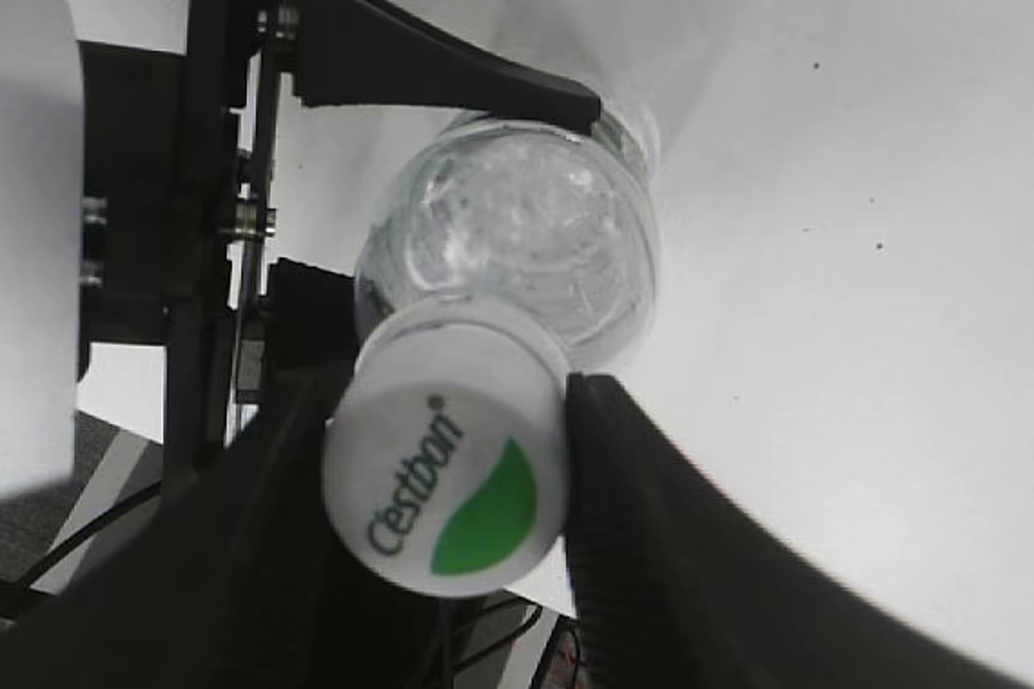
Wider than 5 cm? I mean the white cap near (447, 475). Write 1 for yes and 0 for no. 0
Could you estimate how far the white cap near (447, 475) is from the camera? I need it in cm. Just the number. 10.6
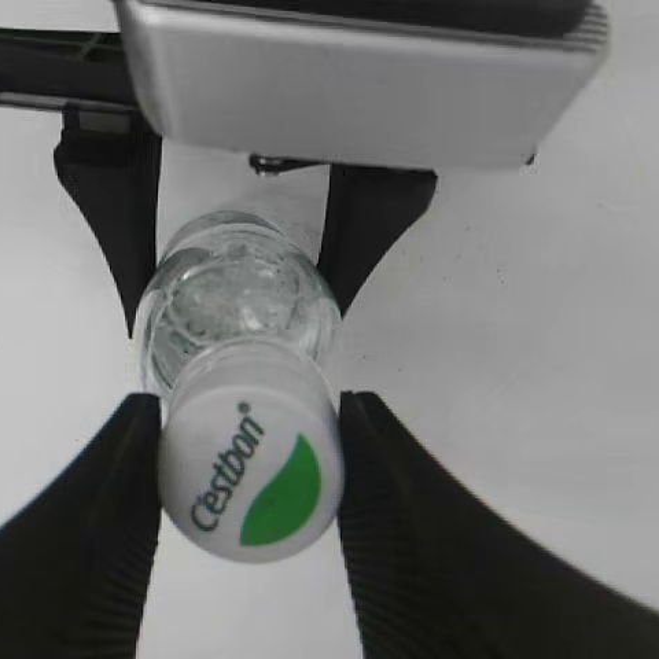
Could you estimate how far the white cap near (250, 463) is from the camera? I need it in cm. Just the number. 10.3
